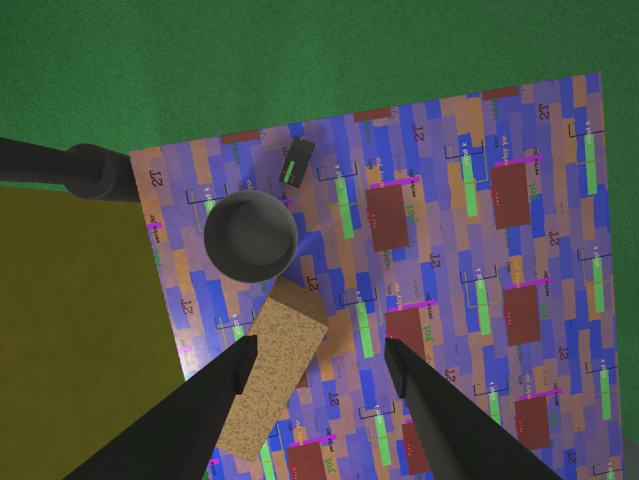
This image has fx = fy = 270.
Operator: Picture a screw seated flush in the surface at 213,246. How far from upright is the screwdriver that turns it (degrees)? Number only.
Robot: 83
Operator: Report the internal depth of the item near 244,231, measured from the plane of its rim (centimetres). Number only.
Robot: 7.0
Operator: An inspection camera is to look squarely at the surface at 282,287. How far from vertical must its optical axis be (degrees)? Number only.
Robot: 90
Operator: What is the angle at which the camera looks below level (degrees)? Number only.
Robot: 84
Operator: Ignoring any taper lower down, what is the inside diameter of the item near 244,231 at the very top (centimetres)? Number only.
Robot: 13.7
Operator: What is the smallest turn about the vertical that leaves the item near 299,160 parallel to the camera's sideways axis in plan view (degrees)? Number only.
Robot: 69
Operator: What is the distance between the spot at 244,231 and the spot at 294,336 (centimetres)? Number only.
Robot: 20.3
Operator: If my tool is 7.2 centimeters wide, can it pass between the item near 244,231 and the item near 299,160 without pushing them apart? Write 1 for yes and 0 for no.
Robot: 0
